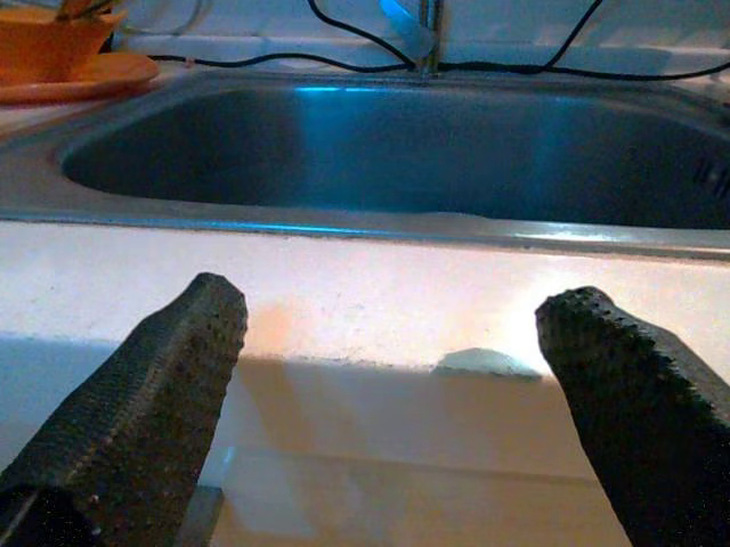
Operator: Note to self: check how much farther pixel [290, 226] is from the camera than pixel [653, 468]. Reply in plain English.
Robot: 10.5 cm, approximately.
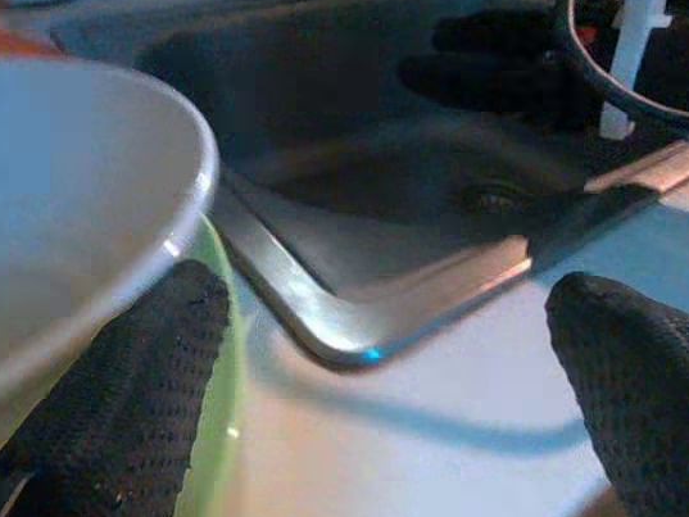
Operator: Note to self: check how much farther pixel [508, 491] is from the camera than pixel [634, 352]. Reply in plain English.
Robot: 7.5 cm, approximately.
